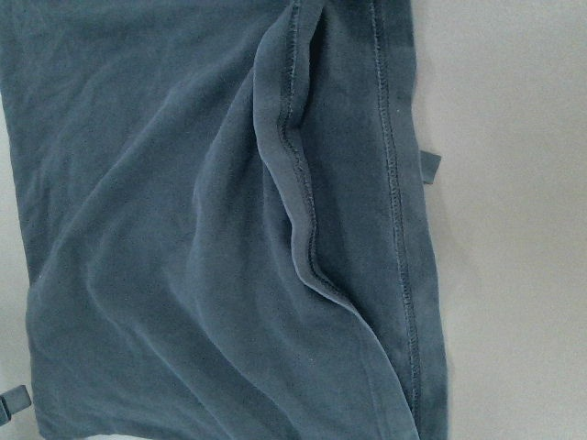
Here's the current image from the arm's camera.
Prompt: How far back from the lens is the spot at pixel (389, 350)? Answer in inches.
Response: Looks like 10.1 in.

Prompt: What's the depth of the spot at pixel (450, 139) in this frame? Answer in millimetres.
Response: Its depth is about 233 mm.

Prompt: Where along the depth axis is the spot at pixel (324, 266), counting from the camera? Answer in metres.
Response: It's about 0.270 m away.

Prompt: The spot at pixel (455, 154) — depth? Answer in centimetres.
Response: The spot at pixel (455, 154) sits about 23.4 cm away.

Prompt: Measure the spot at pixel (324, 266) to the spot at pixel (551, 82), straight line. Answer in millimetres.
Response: That's roughly 159 mm.

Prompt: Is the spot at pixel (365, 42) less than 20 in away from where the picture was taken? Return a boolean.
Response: true

